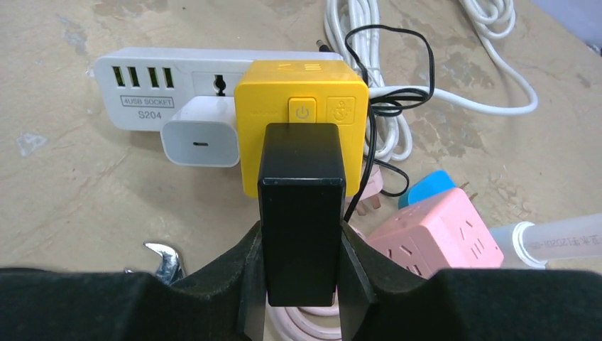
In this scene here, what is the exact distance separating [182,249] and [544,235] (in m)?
0.246

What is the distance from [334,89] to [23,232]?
212 mm

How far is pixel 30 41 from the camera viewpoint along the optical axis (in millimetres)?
231

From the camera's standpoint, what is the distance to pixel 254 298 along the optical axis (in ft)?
0.314

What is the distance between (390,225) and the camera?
0.219m

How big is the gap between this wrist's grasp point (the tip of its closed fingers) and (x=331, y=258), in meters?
0.035

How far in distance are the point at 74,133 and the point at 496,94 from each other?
39.9 centimetres

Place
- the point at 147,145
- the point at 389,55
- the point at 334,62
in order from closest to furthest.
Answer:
the point at 334,62
the point at 147,145
the point at 389,55

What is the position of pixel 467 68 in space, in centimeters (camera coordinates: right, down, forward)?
(17.9, -11.8, 34.0)

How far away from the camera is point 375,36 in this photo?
27.2cm

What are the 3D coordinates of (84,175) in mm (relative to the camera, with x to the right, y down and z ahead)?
(-154, 1, 211)

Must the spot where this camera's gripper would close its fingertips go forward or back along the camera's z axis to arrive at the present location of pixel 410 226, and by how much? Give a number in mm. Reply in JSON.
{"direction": "forward", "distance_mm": 34}

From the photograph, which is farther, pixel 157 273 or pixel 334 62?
pixel 157 273

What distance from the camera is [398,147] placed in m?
0.282

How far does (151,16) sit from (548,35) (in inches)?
18.67

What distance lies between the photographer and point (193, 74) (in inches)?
7.45

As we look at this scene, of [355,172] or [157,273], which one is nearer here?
[355,172]

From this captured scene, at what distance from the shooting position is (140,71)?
188mm

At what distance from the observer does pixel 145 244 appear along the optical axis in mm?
204

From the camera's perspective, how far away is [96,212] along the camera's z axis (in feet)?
0.673

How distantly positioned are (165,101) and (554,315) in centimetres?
21.3

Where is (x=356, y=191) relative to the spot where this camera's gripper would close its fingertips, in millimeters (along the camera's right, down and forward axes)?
(27, -18, 8)

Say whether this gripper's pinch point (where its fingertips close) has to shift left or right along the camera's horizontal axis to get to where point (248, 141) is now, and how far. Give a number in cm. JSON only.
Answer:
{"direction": "left", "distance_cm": 2.4}

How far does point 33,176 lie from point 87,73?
0.086m

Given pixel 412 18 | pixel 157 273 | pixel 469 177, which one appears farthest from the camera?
pixel 412 18

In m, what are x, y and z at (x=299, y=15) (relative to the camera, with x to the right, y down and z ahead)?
(-0.008, -0.158, 0.304)

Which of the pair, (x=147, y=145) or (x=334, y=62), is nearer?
(x=334, y=62)
